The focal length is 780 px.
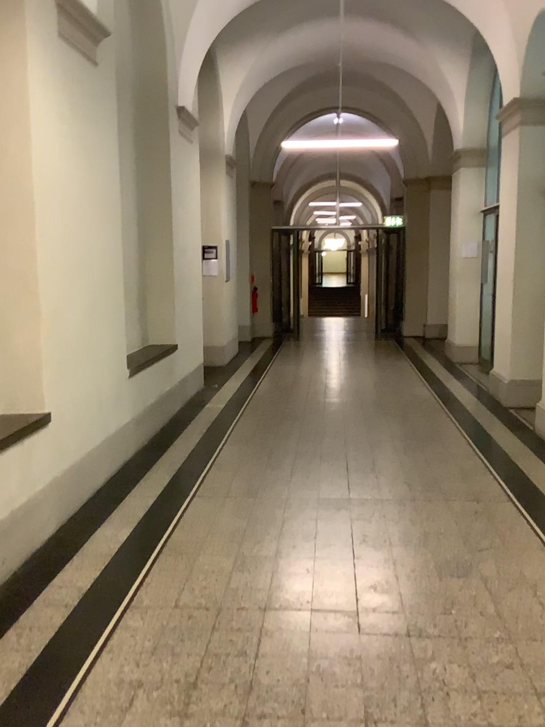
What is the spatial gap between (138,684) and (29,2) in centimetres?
345

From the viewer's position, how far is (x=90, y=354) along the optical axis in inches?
194

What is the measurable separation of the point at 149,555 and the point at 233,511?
78cm

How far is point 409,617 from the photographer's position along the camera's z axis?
327cm

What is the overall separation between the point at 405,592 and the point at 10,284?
2.56 meters

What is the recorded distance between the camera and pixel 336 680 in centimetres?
279

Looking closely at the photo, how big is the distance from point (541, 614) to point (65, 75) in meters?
3.81

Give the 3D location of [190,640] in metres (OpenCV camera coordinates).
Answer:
(-0.33, 1.10, 3.09)

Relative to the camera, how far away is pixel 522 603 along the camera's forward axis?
3.41 metres

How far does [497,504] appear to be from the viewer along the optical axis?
15.4ft

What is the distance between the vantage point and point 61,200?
4.49 m

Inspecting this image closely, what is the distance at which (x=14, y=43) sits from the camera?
4.11m

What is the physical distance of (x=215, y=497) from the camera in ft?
16.1

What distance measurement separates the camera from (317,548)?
160 inches

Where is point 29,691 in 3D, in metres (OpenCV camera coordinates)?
(-0.85, 1.15, 2.73)

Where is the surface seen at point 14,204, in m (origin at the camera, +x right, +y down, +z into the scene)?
(-1.38, -0.85, 4.15)
